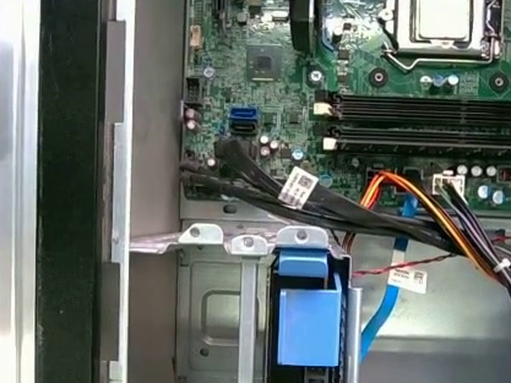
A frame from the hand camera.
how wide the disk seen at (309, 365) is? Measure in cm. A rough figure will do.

About 2 cm across.

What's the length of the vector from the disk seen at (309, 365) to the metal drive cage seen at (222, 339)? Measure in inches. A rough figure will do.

Approximately 7 in.

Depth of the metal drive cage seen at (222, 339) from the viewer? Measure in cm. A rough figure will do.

The camera is 32 cm from the metal drive cage seen at (222, 339).

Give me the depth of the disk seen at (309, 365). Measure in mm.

Estimated at 166 mm.

